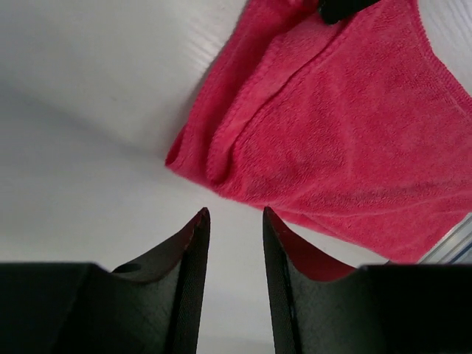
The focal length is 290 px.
the pink towel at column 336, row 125 lateral offset from the fingertips = right: 7.0 centimeters
fingers to the pink towel forward along the approach axis = 6.8 centimeters
